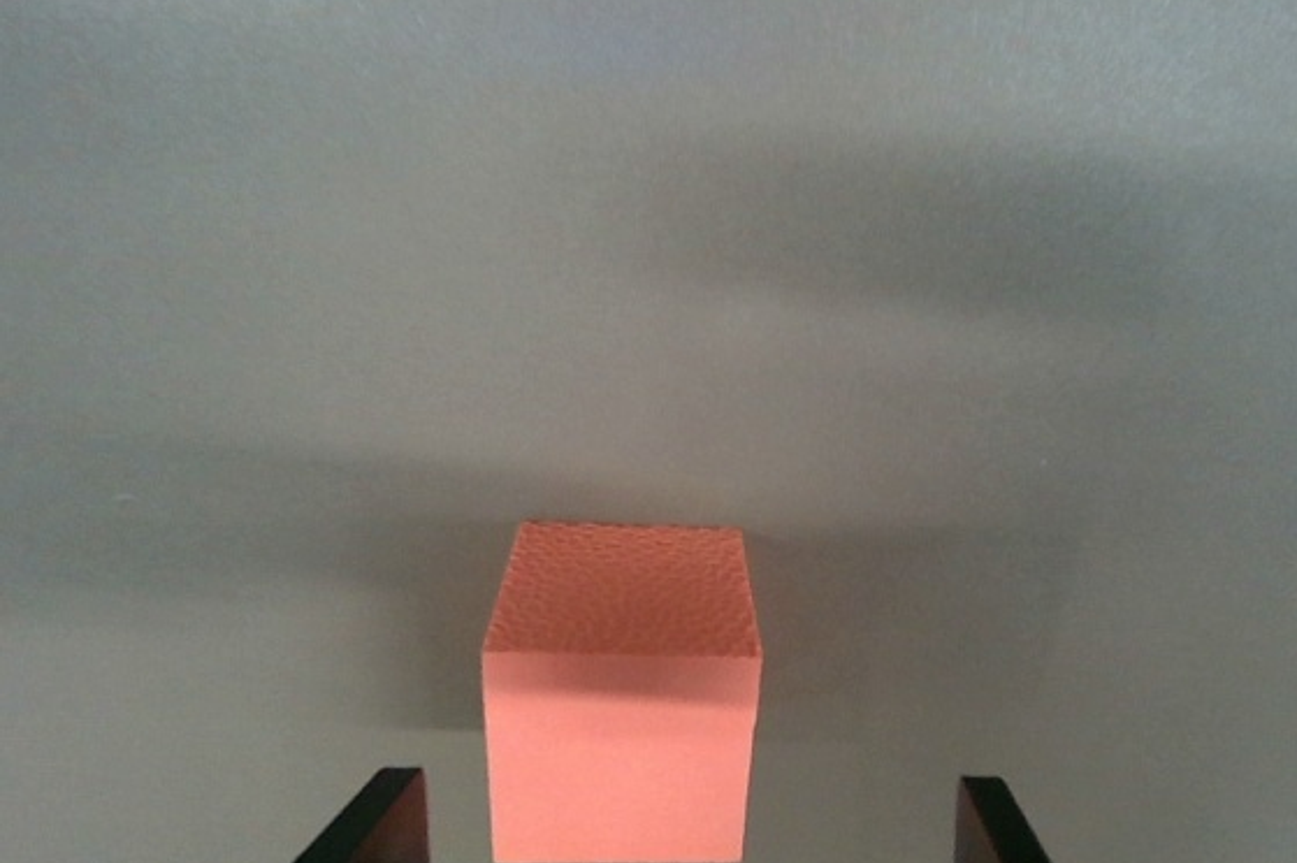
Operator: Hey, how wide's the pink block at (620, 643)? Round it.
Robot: About 6cm.
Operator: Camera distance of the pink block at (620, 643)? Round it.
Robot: About 20cm from the camera.
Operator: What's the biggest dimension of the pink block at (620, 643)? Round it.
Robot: I'd guess 8cm.
